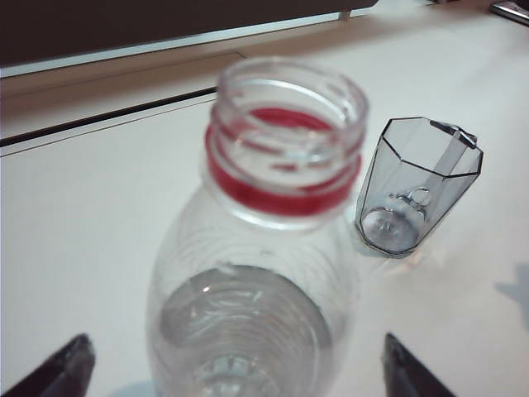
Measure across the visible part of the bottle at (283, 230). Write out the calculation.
True size: about 15.7 cm
Edges: (173, 224), (346, 234)
Size in the image = sqrt((346 - 173)^2 + (234 - 224)^2) = 173 px
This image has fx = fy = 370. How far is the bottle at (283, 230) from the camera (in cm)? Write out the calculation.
Distance from the camera = focal length * true size / size in the image = 370 * 15.7 / 173 = 33.6 cm
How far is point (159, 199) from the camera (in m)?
0.35
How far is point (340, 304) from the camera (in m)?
0.29
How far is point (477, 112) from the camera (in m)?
0.57
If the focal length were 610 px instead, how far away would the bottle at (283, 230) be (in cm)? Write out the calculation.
Distance from the camera = focal length * true size / size in the image = 610 * 15.7 / 173 = 55.4 cm
